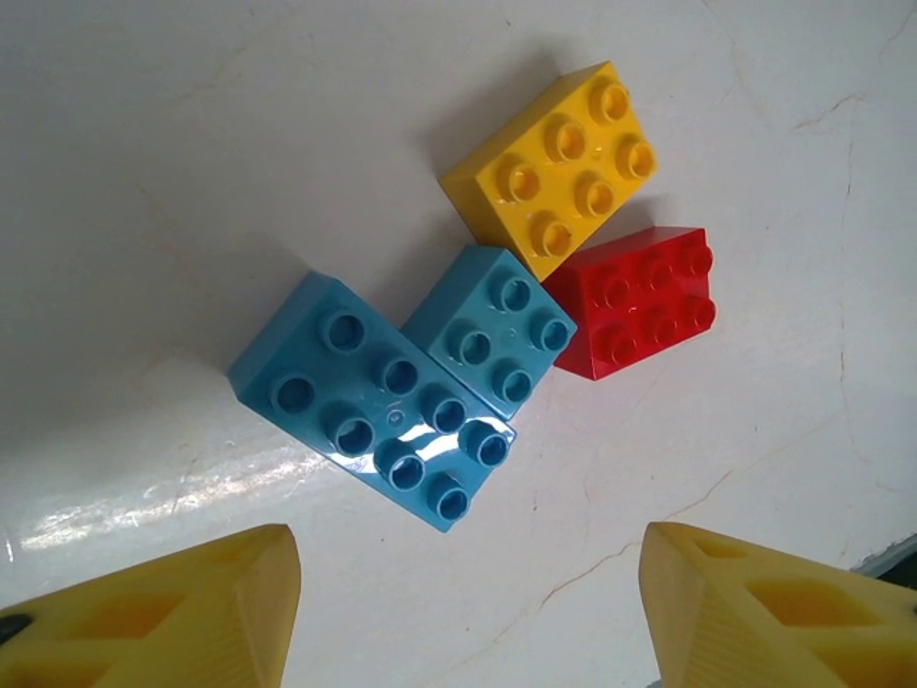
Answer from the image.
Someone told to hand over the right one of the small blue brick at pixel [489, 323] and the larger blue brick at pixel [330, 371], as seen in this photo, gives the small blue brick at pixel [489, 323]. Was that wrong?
no
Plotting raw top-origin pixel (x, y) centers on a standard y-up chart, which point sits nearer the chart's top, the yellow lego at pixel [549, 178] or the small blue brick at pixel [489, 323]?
the small blue brick
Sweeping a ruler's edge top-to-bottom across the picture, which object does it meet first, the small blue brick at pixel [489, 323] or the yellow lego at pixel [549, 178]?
the yellow lego
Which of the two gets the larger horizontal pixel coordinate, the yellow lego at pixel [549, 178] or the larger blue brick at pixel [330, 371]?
the yellow lego
